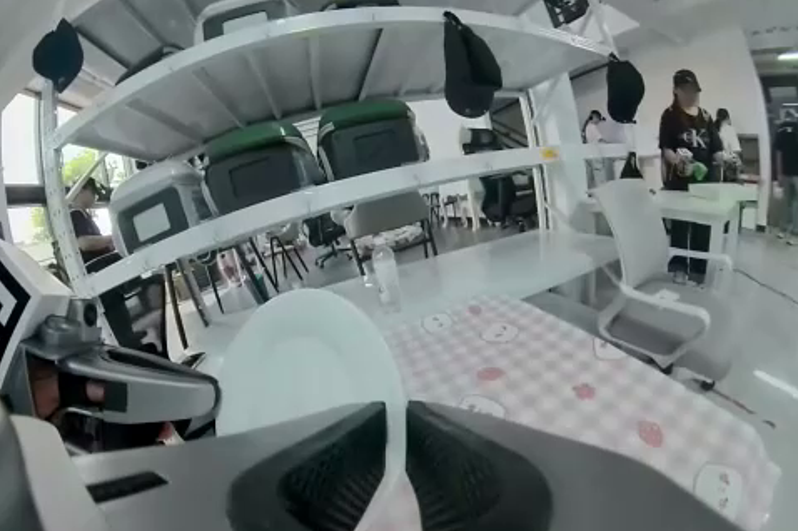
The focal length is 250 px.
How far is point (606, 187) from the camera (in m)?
0.706
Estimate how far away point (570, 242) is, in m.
1.074
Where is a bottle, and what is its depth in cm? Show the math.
Position in the image: (386, 271)
Edges: (380, 237), (391, 308)
Size in the image = sqrt((391 - 380)**2 + (308 - 237)**2) = 72 px
Actual size ~ 20.2 cm
Depth = focal length * actual size / size in the image = 250 * 20.2 / 72 = 70.1 cm
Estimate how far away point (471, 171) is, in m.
0.599
